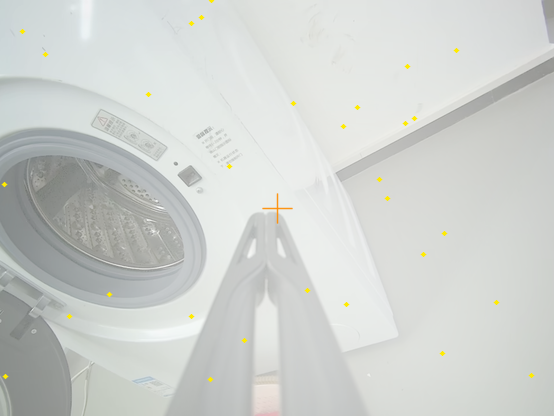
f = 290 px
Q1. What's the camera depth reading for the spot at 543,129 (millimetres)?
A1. 699 mm

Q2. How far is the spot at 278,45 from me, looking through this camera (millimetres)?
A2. 787 mm

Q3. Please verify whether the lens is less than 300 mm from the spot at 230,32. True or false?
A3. false

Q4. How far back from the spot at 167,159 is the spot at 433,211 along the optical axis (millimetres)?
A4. 387 mm

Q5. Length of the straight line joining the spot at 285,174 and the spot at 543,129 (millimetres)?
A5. 746 mm

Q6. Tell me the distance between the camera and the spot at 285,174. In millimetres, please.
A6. 347 mm

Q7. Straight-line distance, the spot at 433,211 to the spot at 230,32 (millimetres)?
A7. 609 mm

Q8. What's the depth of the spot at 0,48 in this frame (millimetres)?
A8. 244 mm

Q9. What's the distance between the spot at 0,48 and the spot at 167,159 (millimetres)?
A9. 185 mm

